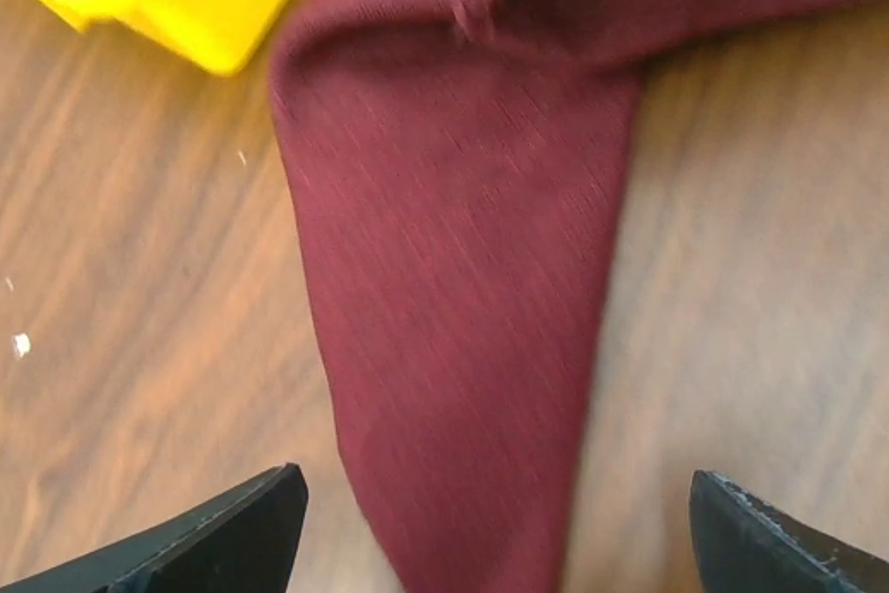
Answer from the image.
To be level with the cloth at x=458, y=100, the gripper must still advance 10 centimeters.
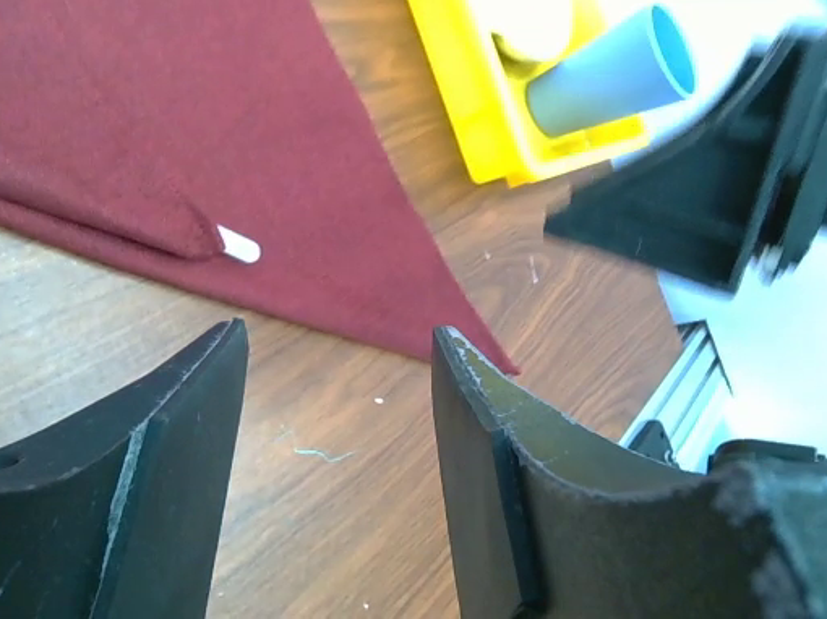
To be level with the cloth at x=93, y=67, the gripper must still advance 20 centimeters.
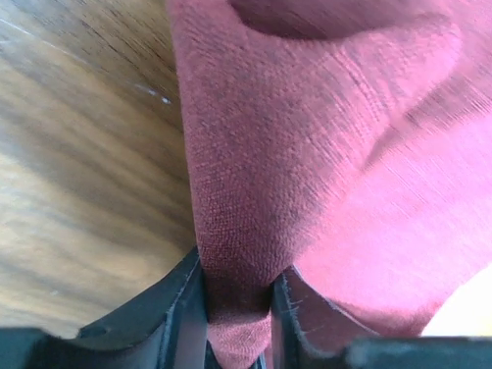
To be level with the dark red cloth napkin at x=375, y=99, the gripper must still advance 2 centimeters.
